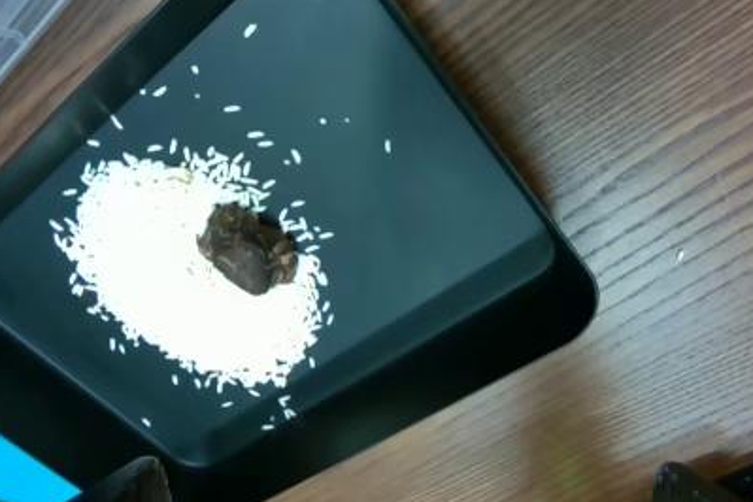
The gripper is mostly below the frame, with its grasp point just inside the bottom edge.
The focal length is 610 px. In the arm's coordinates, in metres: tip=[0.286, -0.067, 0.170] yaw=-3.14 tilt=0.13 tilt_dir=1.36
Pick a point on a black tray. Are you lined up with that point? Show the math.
Black tray: pixel (412, 178)
Spot straight below the gripper: (420, 126)
Offset right in the picture ~ -0.003 m
Offset up in the picture ~ -0.022 m
Picture right, in the arm's axes = (cos(yaw), sin(yaw)) = (cos(-3.14), sin(-3.14)) = (-1.000, -0.002)
Picture up, in the arm's axes = (-sin(yaw), cos(yaw)) = (0.002, -1.000)
Move = offset right * picture right + offset up * picture up = -0.003 * (-1.000, -0.002) + (-0.022) * (0.002, -1.000) = (0.003, 0.022) m
Goal = tip + move = (0.286, -0.067) + (0.003, 0.022) = (0.289, -0.045) m
Length of the move = sqrt(0.003**2 + 0.022**2) = 0.022 m
Lined up (within 0.02 m)? 0.022 >= 0.02, so no
